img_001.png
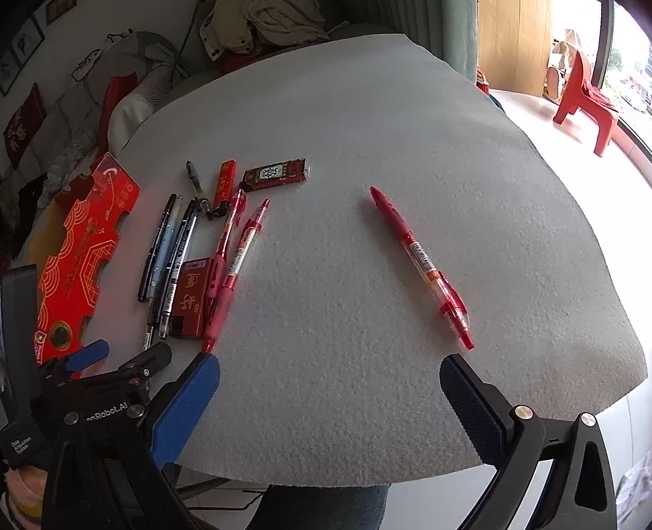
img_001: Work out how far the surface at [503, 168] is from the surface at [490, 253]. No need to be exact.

10 cm

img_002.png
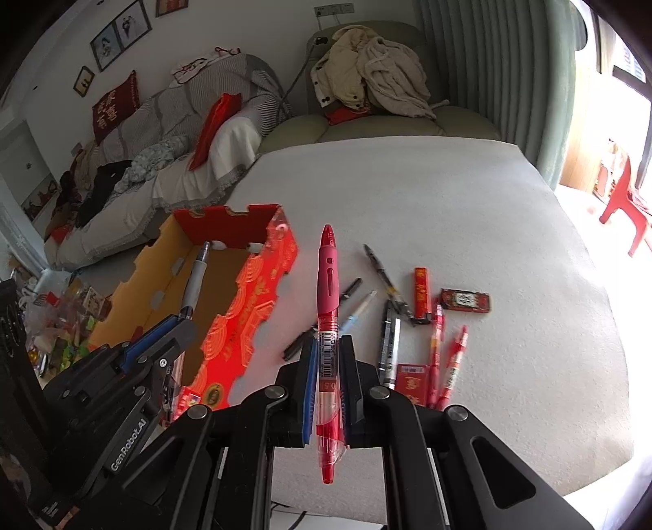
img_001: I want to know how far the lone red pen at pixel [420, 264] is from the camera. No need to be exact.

16 cm

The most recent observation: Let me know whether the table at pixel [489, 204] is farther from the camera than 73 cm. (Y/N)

N

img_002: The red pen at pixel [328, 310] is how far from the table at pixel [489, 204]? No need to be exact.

39 cm

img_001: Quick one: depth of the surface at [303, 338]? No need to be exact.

16 cm

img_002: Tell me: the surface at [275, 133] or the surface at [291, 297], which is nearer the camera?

the surface at [291, 297]

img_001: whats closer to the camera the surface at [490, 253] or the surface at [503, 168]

the surface at [490, 253]

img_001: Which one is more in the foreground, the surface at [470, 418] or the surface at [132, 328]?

the surface at [470, 418]

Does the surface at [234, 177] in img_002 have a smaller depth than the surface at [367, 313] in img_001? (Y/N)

N

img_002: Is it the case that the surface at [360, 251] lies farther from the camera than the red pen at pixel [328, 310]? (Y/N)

Y

